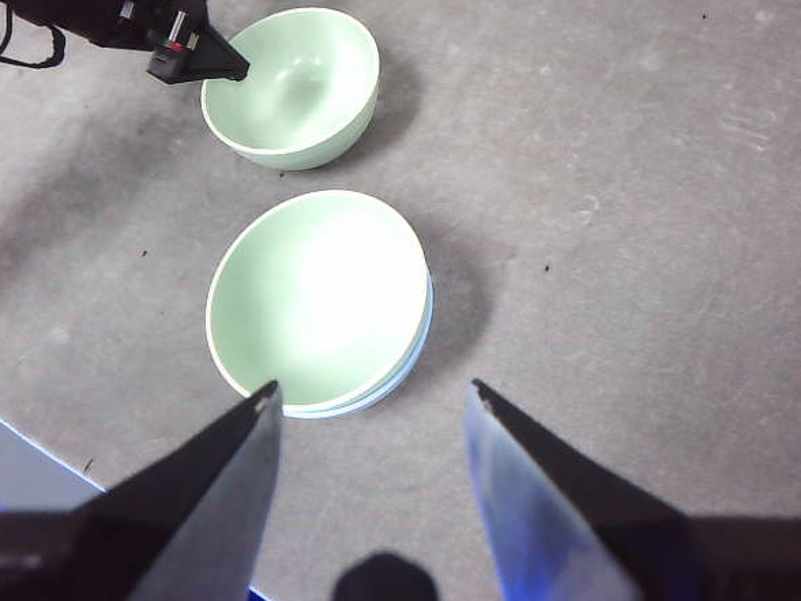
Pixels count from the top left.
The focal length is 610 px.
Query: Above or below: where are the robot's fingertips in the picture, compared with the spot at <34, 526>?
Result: The robot's fingertips appear above the spot at <34, 526> in the picture.
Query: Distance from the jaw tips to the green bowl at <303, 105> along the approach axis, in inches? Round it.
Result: Estimated 16 inches.
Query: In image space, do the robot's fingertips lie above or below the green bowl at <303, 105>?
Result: In the frame, the robot's fingertips are below the green bowl at <303, 105>.
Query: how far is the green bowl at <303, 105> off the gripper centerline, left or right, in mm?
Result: Just about 59 millimeters left.
